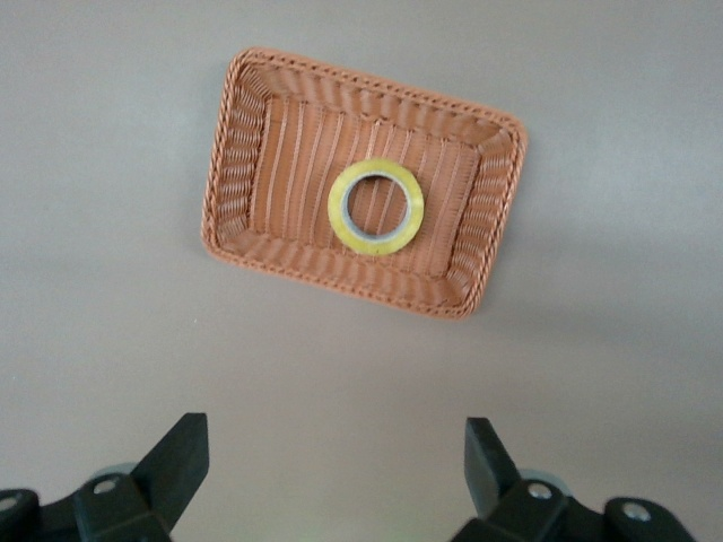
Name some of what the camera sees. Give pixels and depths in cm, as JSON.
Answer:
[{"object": "tape", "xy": [375, 245], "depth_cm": 54.0}, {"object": "basket", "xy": [233, 169], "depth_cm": 52.9}]

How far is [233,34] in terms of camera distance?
52.8cm

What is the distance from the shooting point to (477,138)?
0.525 meters

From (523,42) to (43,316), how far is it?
0.733 meters

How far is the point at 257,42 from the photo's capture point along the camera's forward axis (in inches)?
20.84

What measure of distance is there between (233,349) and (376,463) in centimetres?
26.7

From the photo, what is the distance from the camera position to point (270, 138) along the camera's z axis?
0.551m

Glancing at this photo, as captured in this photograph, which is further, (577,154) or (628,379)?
(628,379)

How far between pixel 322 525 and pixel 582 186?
61.3 centimetres

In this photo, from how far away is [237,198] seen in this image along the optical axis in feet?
1.801

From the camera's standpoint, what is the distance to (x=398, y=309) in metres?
0.593

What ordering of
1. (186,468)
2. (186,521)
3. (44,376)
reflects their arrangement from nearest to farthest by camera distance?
(186,468) < (44,376) < (186,521)

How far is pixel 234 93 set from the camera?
490 millimetres

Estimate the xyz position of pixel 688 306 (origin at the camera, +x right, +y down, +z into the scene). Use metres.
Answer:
(0.431, 0.041, 0.577)

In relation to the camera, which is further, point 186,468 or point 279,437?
point 279,437

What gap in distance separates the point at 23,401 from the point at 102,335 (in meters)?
0.168

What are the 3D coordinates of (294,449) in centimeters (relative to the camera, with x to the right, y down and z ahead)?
(-10.4, 25.6, 64.2)

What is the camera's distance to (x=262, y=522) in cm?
67.0
